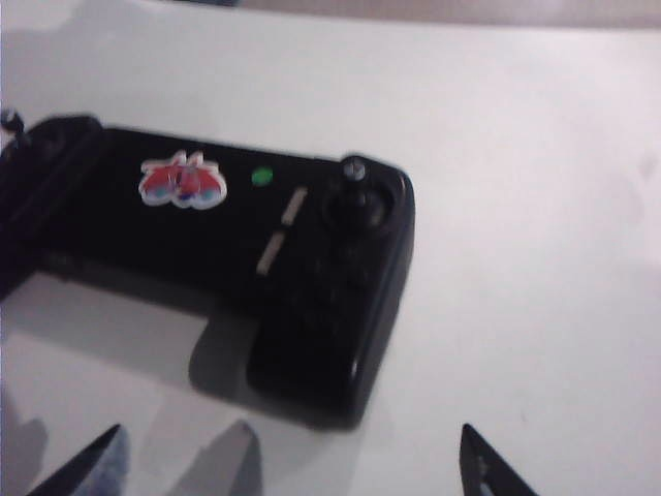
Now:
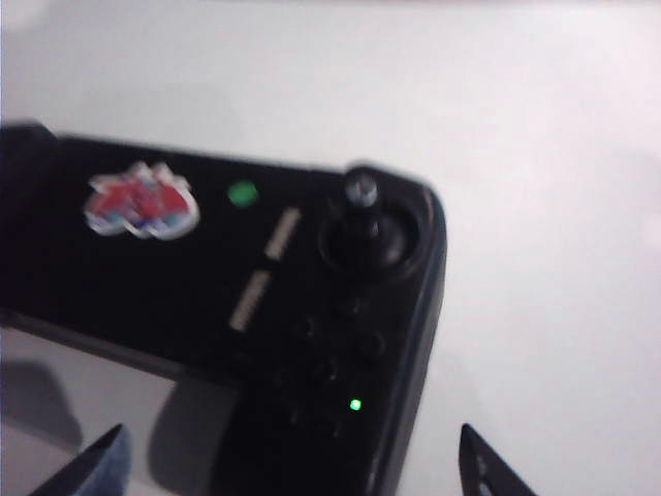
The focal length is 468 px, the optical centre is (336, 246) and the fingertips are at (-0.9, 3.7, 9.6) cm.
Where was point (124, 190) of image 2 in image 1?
[168, 172]
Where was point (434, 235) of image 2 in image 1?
[404, 204]
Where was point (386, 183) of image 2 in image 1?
[372, 165]
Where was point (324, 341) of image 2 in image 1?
[326, 277]
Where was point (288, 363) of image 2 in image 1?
[300, 289]
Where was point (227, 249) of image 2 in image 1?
[251, 216]
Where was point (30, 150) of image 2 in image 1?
[89, 138]
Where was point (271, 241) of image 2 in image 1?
[285, 211]
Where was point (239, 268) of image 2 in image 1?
[261, 231]
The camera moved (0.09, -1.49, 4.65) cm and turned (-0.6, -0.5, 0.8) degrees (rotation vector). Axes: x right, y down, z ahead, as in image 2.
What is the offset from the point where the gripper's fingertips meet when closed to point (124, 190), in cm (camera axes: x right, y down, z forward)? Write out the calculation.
In image 1: (168, 172)
Lens distortion: small
Corrected for the turn = (168, 172) rotated by (0.6, 0.5, -0.8) degrees = (171, 170)
Parallax in x = 171 - 124 = 47 px
Pixels from centre = 171 - 336 = -165 px
Depth = (focal length * move right - pixels from centre * move ahead) / parallax = (468 * 0.09 - (-165) * 4.65) / 47 = (42.12 - (-767.25)) / 47 = 809.37 / 47 = 17.2 cm
Right of the camera = (x - centre x) * depth / focal length = (124 - 336) * 17.2 / 468 = -7.8 cm
Down from the camera = (y - centre y) * depth / focal length = (190 - 246) * 17.2 / 468 = -2.1 cm
From the fingertips = (right, down, depth) - fingertips = (-7.8, -2.1, 17.2) - (-0.9, 3.7, 9.6) = (-6.9, -5.8, 7.6) cm
Is that point where the fingertips would close? no
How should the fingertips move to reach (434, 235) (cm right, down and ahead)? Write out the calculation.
In image 1: (404, 204)
Lens distortion: small
Corrected for the turn = (404, 204) rotated by (0.6, 0.5, -0.8) degrees = (408, 198)
Parallax in y = 198 - 235 = -37 px
Pixels from centre = 198 - 246 = -48 px
Depth = (focal length * move down - pixels from centre * move ahead) / parallax = (468 * (-1.49) - (-48) * 4.65) / (-37) = (-697.32 - (-223.2)) / (-37) = -474.12 / (-37) = 12.8 cm
Right of the camera = (x - centre x) * depth / focal length = (434 - 336) * 12.8 / 468 = 2.7 cm
Down from the camera = (y - centre y) * depth / focal length = (235 - 246) * 12.8 / 468 = -0.3 cm
From the fingertips = (right, down, depth) - fingertips = (2.7, -0.3, 12.8) - (-0.9, 3.7, 9.6) = (3.6, -4.0, 3.2) cm
Is that point where the fingertips would close? no
